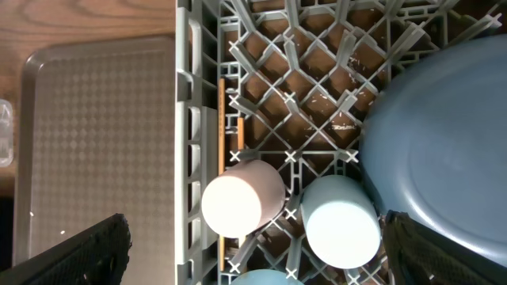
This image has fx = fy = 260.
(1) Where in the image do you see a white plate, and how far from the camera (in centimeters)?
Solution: Not in this picture.
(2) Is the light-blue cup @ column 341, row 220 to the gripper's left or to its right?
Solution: right
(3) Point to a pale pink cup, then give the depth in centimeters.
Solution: column 241, row 197, 22.4 centimeters
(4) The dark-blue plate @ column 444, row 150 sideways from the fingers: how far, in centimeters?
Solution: right by 14.6
